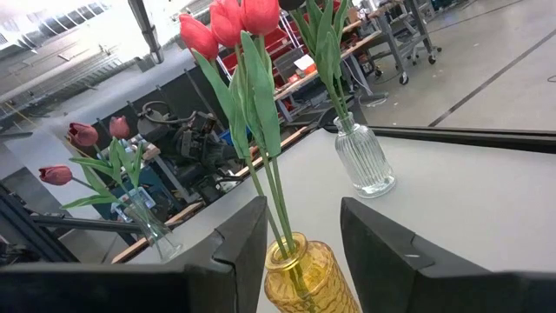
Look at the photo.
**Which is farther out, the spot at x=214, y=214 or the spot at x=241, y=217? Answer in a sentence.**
As for the spot at x=214, y=214 and the spot at x=241, y=217, the farther away is the spot at x=214, y=214.

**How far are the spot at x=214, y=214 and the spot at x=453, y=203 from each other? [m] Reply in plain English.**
Straight-line distance, the spot at x=214, y=214 to the spot at x=453, y=203: 0.512 m.

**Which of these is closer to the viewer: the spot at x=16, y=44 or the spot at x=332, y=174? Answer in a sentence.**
Between the spot at x=16, y=44 and the spot at x=332, y=174, the one more in the foreground is the spot at x=332, y=174.

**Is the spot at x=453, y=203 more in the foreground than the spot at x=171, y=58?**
yes

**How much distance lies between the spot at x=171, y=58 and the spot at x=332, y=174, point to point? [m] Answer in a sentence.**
Measured in 3D, the distance from the spot at x=171, y=58 to the spot at x=332, y=174 is 4.855 m.

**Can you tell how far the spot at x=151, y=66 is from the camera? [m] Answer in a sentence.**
The depth of the spot at x=151, y=66 is 4.638 m.

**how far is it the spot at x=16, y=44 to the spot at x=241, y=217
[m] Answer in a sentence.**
A straight line from the spot at x=16, y=44 to the spot at x=241, y=217 would be 4.647 m long.

